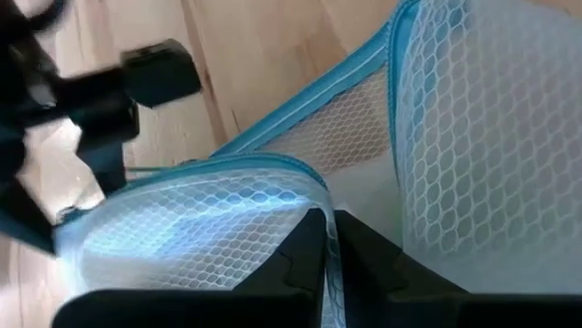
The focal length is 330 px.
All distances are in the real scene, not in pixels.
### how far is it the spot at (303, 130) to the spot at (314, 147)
1.3 cm

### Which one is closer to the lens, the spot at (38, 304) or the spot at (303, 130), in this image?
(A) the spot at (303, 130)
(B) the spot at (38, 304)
A

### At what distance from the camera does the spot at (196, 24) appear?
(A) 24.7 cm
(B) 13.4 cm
A

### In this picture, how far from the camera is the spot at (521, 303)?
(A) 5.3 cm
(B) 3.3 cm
B

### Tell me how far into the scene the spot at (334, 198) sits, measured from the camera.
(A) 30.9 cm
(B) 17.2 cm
B

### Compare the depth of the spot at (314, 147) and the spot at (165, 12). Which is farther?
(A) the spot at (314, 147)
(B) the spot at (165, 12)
B

